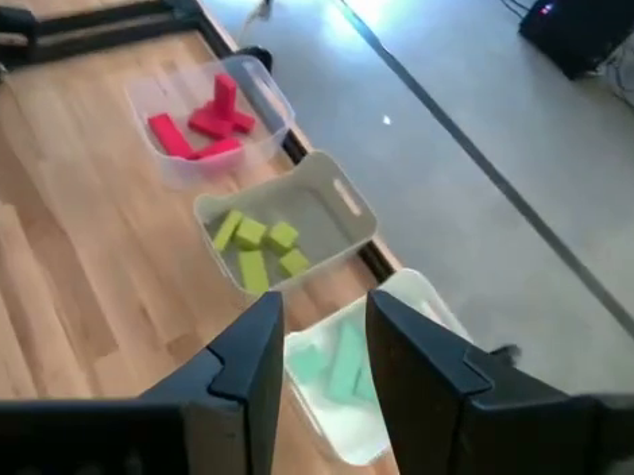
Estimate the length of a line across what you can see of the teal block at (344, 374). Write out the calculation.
Physical span ≈ 8.9 cm
Endpoints: (338, 401), (356, 328)
Span in the image = √((356 - 338)² + (401 - 328)²) = 75 px
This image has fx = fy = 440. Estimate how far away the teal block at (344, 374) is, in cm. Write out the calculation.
Distance from the camera = focal length × physical span / span in the image = 440 × 8.9 / 75 = 52.2 cm
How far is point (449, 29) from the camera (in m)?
2.510
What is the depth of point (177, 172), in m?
0.575
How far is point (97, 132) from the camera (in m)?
0.616
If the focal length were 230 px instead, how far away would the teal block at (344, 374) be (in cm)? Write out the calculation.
Distance from the camera = focal length × physical span / span in the image = 230 × 8.9 / 75 = 27.3 cm
